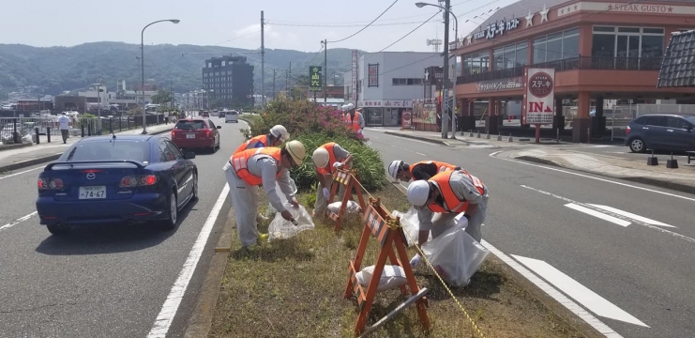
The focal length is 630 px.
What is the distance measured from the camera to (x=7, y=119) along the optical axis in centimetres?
2925

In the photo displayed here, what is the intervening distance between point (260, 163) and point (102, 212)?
258 cm

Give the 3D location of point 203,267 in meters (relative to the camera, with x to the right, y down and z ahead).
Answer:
(-1.61, 1.09, 7.04)

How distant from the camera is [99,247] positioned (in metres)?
8.00

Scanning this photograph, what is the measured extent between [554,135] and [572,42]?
806 cm

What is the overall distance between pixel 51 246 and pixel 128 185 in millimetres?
1231

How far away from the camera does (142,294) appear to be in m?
6.03

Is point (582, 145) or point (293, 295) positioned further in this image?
point (582, 145)

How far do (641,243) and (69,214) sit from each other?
753 centimetres

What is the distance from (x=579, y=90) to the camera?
34.1 m

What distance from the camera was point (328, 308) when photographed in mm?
5245

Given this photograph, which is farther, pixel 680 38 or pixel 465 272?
pixel 680 38

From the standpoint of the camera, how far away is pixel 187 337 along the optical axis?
4.63m

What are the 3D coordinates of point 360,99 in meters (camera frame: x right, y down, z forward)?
(1.56, -8.16, 74.82)

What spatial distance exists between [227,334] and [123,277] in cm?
236

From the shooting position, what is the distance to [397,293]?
5.62 meters

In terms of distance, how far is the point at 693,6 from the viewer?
113 ft

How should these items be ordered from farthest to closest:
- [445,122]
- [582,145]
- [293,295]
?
[445,122] > [582,145] > [293,295]

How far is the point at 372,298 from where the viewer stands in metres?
4.52

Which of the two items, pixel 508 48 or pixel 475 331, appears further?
pixel 508 48

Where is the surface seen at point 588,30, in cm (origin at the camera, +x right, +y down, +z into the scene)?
(1313, -753, 3443)

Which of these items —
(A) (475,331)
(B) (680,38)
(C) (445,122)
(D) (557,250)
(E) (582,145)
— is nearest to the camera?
(A) (475,331)

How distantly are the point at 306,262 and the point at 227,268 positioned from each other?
0.82 m
